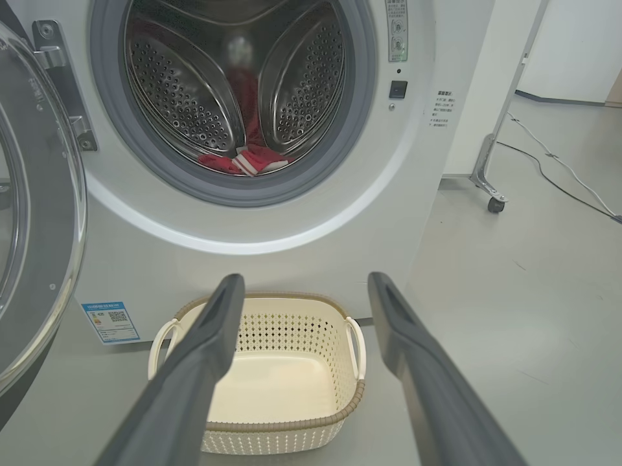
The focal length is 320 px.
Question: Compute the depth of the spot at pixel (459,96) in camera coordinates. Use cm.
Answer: 42.6

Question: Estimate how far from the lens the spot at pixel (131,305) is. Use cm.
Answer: 52.2

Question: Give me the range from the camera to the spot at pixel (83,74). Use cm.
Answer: 35.5

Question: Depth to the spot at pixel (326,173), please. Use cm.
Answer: 47.8

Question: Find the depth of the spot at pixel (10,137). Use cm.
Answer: 25.6

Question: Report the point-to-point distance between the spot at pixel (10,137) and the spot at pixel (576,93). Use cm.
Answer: 380.1

